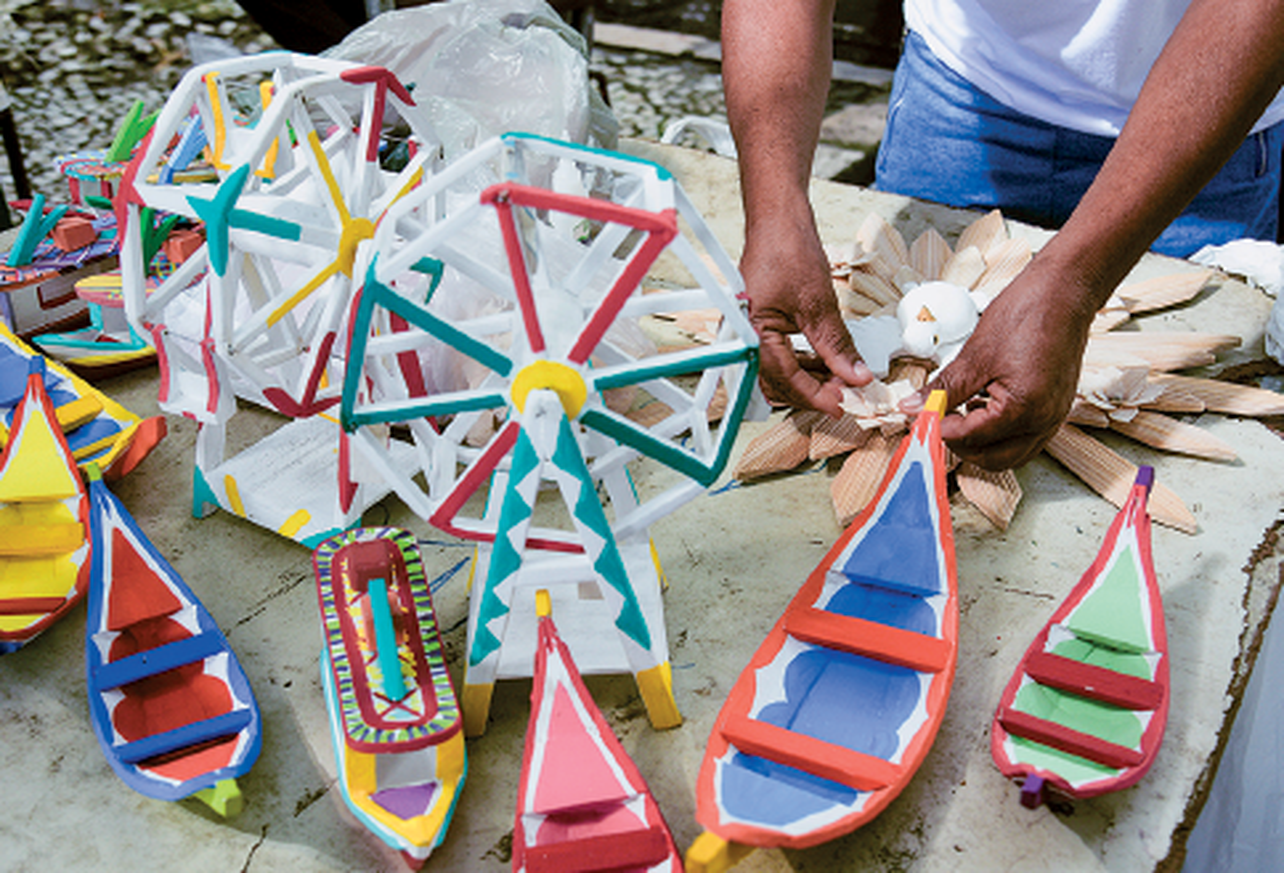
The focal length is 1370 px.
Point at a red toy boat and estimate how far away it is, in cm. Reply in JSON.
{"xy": [1091, 675], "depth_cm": 63.5}
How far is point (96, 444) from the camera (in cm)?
77.3
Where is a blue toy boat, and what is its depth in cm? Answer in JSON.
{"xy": [160, 672], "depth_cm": 64.3}
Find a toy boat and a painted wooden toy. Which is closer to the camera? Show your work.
Toy boat: pixel (842, 675), depth ≈ 64.5 cm
Painted wooden toy: pixel (547, 394), depth ≈ 58.2 cm
Depths: 58.2 < 64.5
Closer: painted wooden toy
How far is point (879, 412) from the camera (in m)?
0.797
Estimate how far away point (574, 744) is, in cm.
59.7
